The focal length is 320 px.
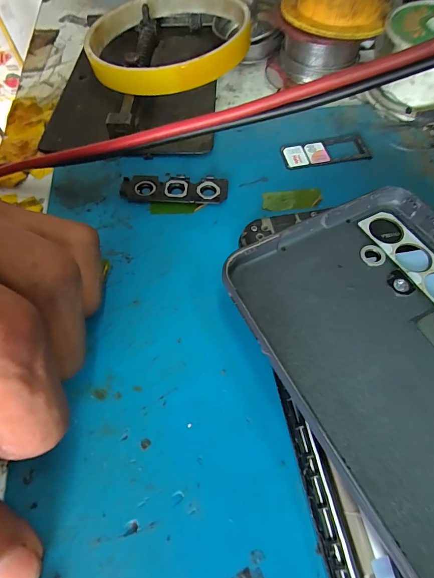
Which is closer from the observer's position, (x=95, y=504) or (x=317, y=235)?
(x=95, y=504)

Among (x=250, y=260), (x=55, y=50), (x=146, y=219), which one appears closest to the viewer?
(x=250, y=260)

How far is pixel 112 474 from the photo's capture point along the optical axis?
0.09m

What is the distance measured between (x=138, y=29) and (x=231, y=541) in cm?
24.0

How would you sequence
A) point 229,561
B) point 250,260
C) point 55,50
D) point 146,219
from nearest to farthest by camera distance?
point 229,561, point 250,260, point 146,219, point 55,50

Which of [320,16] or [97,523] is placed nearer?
[97,523]

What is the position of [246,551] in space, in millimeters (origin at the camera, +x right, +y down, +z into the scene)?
(7, 63, 78)

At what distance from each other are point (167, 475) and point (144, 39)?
21.7 cm

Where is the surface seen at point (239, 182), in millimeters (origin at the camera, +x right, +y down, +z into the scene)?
(9, -44, 134)

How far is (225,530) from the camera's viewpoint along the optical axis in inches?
3.15

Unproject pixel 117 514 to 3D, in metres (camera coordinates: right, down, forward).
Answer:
(-0.025, 0.057, 0.082)

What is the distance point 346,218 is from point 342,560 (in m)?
0.10

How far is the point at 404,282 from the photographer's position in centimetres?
10.1

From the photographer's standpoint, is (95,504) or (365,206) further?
(365,206)

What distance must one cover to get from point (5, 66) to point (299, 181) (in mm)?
1461

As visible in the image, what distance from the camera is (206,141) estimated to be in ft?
0.47

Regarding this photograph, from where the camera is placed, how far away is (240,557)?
3.05 inches

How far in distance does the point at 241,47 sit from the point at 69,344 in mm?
146

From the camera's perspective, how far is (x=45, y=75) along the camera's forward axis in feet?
0.59

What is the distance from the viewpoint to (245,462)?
0.285 ft

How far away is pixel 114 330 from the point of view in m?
0.10

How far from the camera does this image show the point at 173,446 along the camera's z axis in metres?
0.09
